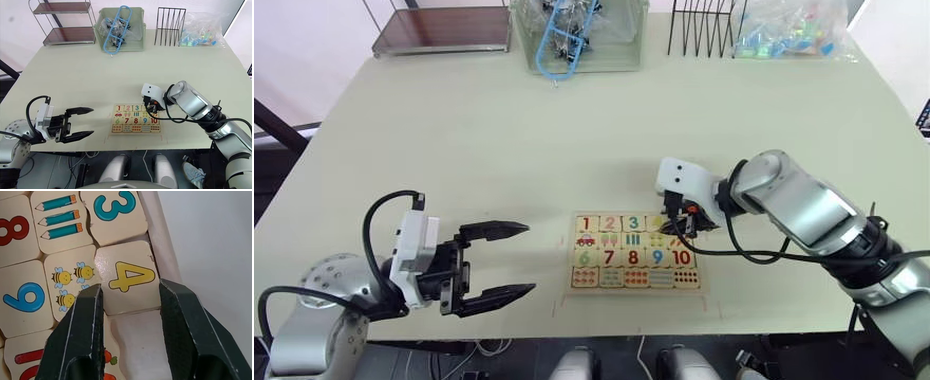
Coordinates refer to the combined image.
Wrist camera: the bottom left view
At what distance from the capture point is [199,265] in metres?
0.113

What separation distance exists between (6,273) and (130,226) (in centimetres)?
6.8

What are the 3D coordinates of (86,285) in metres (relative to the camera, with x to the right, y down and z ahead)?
(-0.020, 0.000, 0.109)

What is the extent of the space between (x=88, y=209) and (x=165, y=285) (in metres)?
0.054

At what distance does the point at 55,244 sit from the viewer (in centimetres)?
10.9

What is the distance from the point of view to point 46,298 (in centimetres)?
10.8

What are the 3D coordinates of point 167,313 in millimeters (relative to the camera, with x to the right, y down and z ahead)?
(16, 11, 92)

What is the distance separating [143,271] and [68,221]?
0.046m

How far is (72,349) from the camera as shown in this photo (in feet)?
0.201

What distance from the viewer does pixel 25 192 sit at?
0.110 meters

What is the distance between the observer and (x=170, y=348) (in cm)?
8.9

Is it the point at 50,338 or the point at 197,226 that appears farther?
the point at 197,226

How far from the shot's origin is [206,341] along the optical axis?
2.55 inches

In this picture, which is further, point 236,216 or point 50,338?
point 236,216

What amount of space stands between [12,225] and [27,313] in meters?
0.046

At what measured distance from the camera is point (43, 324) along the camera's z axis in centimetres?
10.8

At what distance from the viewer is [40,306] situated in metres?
0.108

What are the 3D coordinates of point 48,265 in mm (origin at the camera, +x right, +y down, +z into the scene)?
(-39, -10, 109)

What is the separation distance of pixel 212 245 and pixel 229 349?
2.54 inches

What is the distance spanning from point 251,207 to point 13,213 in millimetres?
123

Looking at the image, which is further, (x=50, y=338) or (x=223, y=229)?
(x=223, y=229)
